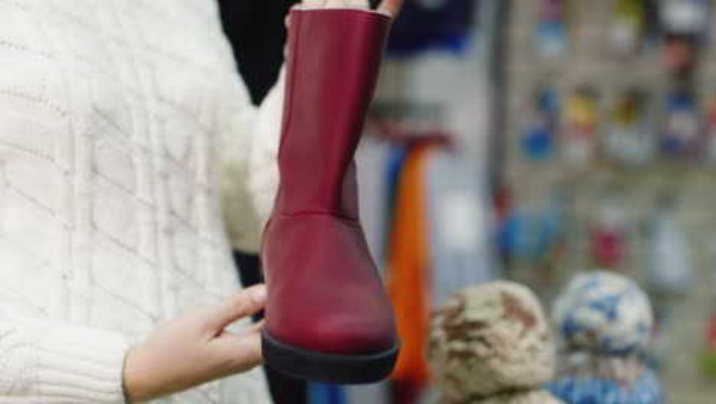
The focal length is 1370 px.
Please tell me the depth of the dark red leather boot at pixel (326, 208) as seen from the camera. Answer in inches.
I'd say 44.3 inches.
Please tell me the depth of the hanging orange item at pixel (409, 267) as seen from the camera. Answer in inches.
I'd say 130.2 inches.
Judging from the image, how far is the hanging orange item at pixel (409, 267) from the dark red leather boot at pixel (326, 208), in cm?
Just about 219.2 centimetres.
